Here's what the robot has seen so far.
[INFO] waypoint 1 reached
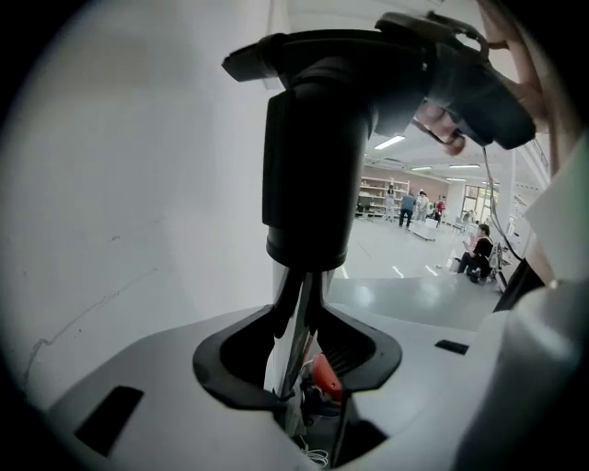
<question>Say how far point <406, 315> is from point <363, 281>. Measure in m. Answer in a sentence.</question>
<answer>The vector from point <406, 315> to point <363, 281> has a length of 0.62 m.</answer>
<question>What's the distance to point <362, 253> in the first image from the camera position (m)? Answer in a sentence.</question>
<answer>The range from the camera to point <362, 253> in the first image is 2.70 m.</answer>
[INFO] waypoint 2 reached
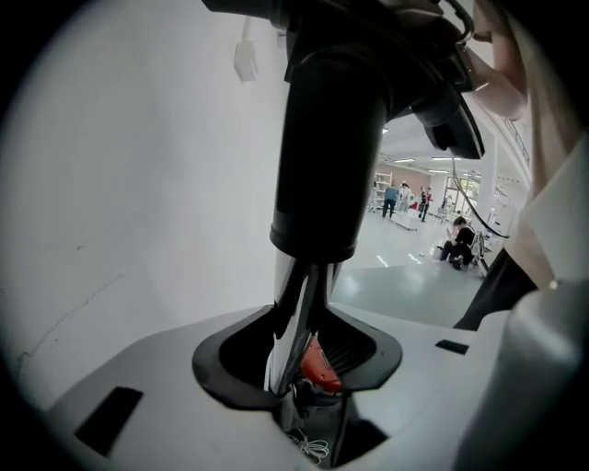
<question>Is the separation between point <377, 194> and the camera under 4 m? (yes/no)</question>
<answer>No</answer>
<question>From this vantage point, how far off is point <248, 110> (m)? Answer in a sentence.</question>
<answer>From the look of it, point <248, 110> is 0.35 m from the camera.</answer>
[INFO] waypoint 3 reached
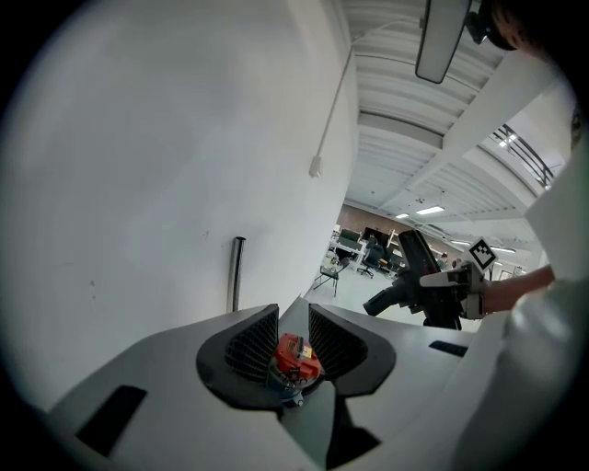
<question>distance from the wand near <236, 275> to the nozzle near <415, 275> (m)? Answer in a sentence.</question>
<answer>The segment joining the wand near <236, 275> and the nozzle near <415, 275> has a length of 0.49 m.</answer>
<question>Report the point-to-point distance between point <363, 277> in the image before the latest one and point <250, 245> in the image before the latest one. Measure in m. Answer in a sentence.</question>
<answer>Point <363, 277> in the image before the latest one and point <250, 245> in the image before the latest one are 1.47 m apart.</answer>
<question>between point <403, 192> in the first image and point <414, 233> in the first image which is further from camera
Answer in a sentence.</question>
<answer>Between point <403, 192> in the first image and point <414, 233> in the first image, the greater distance from the camera belongs to point <403, 192> in the first image.</answer>
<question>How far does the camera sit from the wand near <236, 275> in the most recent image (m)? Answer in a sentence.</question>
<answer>From where the picture was taken, the wand near <236, 275> in the most recent image is about 0.42 m away.</answer>
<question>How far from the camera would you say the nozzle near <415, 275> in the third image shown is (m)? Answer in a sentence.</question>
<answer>The depth of the nozzle near <415, 275> in the third image shown is 0.25 m.</answer>
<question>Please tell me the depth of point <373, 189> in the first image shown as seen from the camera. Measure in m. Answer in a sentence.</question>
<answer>Seen from the camera, point <373, 189> in the first image shown lies at a depth of 5.10 m.</answer>
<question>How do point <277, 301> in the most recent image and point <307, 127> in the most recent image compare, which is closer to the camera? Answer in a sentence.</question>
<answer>Between point <277, 301> in the most recent image and point <307, 127> in the most recent image, the one closer to the camera is point <307, 127> in the most recent image.</answer>
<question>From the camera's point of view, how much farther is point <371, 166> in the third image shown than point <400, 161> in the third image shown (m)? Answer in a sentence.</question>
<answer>The depth of point <371, 166> in the third image shown exceeds that of point <400, 161> in the third image shown by 0.69 m.</answer>
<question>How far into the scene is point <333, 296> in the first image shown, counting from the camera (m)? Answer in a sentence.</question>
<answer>Measured from the camera, point <333, 296> in the first image shown is 1.31 m away.</answer>
